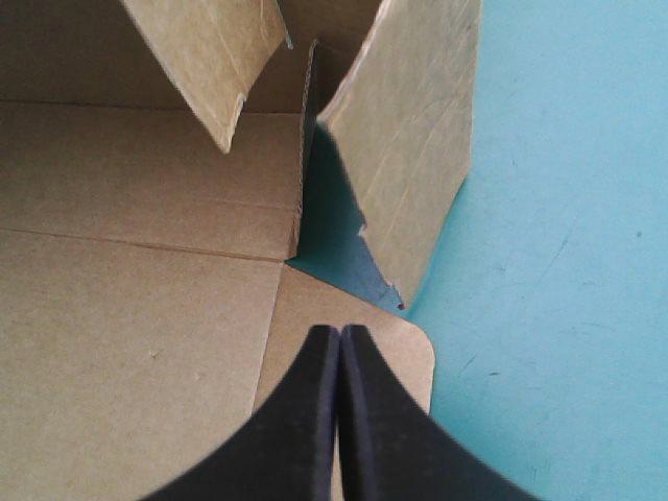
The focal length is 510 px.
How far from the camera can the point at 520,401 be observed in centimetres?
26.5

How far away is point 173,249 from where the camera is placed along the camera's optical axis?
329mm

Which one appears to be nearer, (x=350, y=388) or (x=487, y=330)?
(x=350, y=388)

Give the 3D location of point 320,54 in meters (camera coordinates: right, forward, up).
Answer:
(-0.006, 0.265, 0.088)

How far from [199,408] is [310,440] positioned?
24.4cm

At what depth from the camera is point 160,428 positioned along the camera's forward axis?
0.969ft

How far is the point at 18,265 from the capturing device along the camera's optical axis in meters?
0.35

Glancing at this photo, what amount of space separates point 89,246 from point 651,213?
13.32 inches

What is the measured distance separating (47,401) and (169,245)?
0.12 m

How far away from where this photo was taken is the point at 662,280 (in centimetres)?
26.9

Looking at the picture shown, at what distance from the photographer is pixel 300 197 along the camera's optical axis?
11.97 inches

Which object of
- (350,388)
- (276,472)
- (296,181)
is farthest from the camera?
(296,181)

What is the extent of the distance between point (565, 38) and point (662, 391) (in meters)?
0.21

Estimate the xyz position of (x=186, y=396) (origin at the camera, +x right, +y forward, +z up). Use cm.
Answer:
(-8.4, 29.8, -9.8)

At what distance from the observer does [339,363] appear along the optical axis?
0.325ft

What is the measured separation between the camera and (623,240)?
0.914 feet

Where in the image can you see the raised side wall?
[412, 157]

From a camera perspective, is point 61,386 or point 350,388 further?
point 61,386
